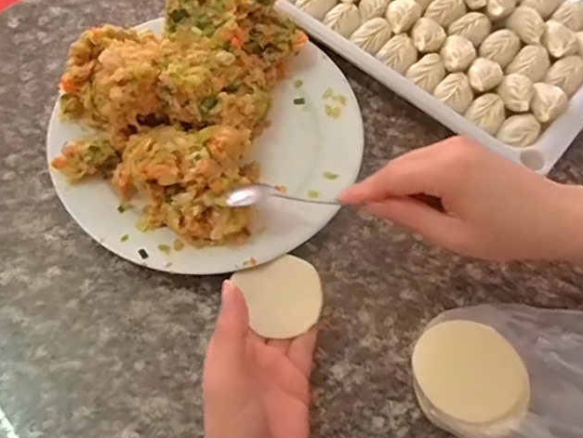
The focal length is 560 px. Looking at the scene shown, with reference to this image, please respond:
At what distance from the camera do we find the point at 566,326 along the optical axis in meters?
0.403

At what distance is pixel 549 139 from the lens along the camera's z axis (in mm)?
442

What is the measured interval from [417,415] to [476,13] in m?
0.343

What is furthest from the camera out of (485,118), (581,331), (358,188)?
(485,118)

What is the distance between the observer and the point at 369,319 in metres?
0.415

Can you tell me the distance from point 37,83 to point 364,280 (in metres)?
0.335

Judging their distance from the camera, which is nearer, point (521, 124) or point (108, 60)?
point (108, 60)

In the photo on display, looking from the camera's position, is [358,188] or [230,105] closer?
[358,188]

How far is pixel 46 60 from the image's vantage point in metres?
0.495

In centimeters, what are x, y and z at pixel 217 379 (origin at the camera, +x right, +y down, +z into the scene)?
(-4.1, 8.6, 30.3)

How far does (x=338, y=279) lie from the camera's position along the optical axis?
16.79 inches

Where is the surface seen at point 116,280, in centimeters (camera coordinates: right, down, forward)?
(-13.2, 4.5, 41.4)

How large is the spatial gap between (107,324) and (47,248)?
7.8 cm

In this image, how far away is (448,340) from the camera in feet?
1.197

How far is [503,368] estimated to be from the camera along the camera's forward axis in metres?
0.365

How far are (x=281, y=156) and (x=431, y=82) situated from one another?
13.9 centimetres

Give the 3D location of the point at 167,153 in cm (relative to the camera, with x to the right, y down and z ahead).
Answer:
(-8.9, -4.7, 39.0)

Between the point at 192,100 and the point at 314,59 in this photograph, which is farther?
the point at 314,59

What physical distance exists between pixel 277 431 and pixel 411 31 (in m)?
0.347

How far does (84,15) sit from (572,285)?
1.603ft

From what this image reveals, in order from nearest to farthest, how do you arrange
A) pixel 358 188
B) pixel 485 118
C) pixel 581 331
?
pixel 358 188 → pixel 581 331 → pixel 485 118

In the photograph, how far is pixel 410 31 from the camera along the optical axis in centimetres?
48.9

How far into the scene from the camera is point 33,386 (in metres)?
0.375
